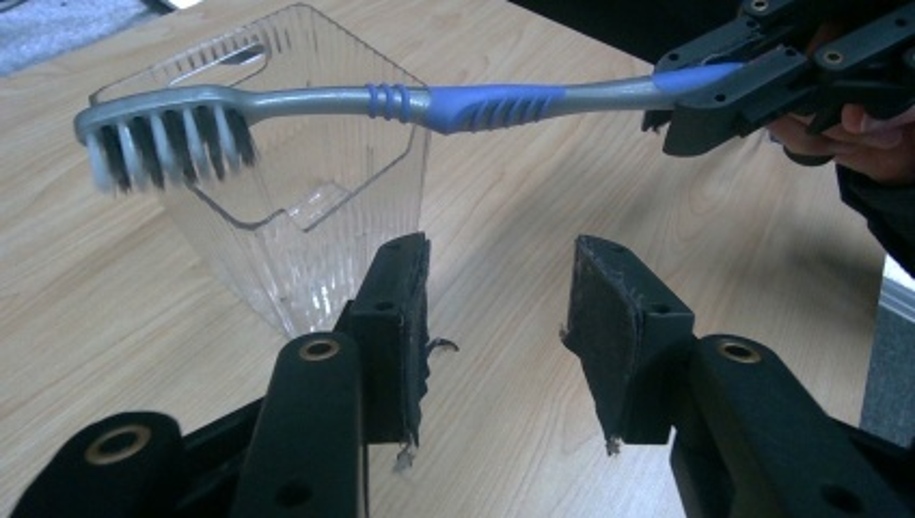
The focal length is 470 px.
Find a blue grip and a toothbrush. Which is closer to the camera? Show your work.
Blue grip: pixel (469, 108), depth ≈ 11.0 cm
Toothbrush: pixel (169, 134), depth ≈ 9.0 cm
Depths: 9.0 < 11.0
Closer to the camera: toothbrush
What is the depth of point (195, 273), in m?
0.27
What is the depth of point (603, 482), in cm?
22.5
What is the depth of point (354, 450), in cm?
5.4
